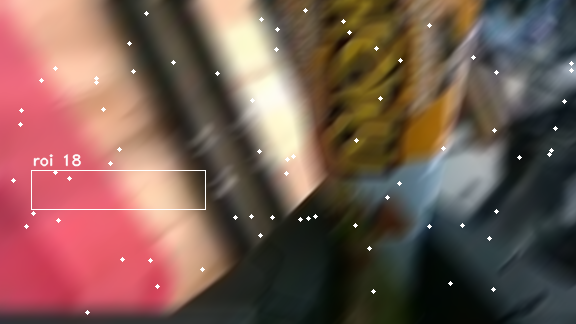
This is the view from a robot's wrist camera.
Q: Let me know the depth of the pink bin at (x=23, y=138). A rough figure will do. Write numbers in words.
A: twenty-eight centimetres
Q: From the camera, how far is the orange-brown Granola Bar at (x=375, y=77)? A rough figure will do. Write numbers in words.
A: seven centimetres
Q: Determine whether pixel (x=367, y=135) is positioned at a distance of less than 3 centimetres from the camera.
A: no
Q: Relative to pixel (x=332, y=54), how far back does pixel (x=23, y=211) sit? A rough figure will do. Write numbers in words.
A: twenty-two centimetres
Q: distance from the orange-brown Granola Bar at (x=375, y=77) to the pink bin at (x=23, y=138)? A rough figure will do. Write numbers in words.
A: twenty-six centimetres
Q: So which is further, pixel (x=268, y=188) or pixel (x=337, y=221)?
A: pixel (x=268, y=188)
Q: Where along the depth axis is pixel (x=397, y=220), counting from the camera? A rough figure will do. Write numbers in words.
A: eight centimetres
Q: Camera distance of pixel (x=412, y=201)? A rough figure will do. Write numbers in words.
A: eight centimetres
